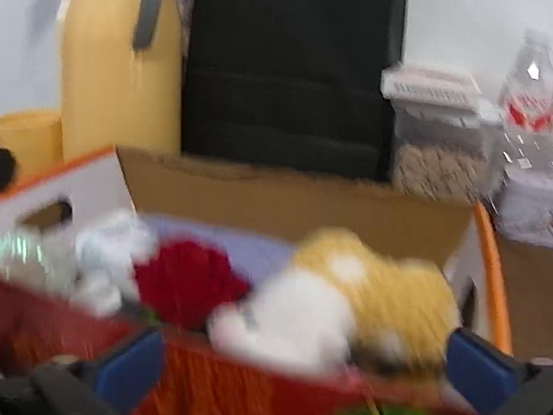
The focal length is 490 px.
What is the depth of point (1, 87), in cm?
85.5
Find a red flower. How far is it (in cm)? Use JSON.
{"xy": [187, 278], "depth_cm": 23.6}
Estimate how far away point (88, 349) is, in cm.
20.0
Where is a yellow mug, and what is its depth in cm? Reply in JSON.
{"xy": [31, 133], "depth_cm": 48.8}
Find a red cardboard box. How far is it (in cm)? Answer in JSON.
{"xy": [216, 409], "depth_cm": 19.1}
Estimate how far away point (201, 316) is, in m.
0.231
